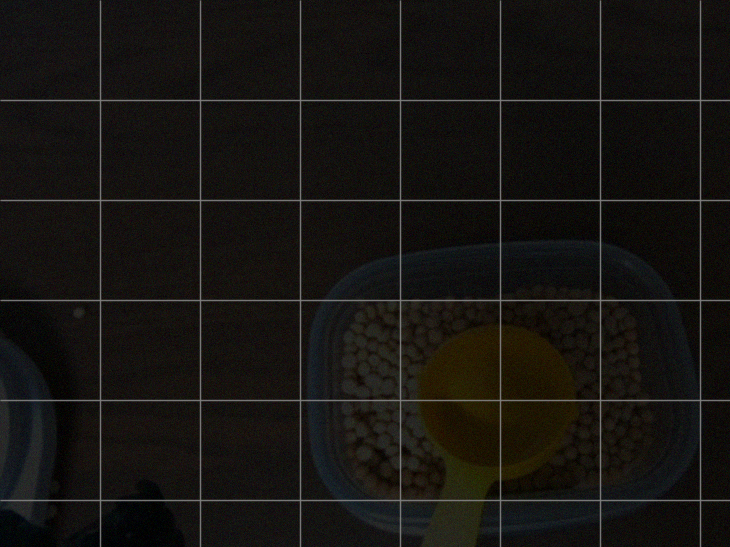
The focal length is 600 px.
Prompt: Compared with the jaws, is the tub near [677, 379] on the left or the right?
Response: right

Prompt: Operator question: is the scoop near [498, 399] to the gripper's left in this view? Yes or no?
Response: No

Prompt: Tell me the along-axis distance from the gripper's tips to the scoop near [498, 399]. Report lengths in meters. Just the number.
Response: 0.14

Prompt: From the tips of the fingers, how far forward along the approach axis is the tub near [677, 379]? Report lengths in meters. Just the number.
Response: 0.14

